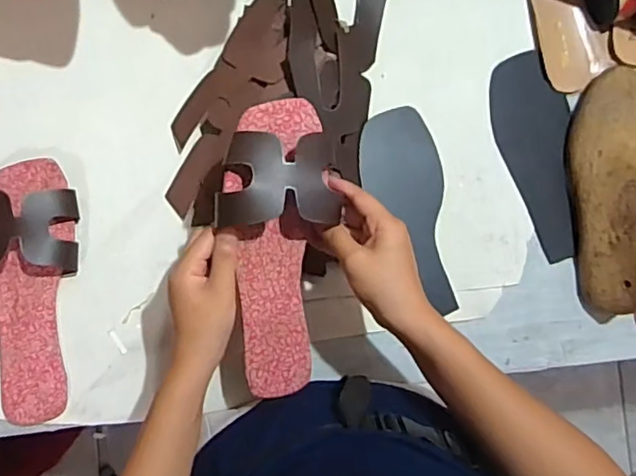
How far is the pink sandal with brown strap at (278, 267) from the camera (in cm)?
45.7
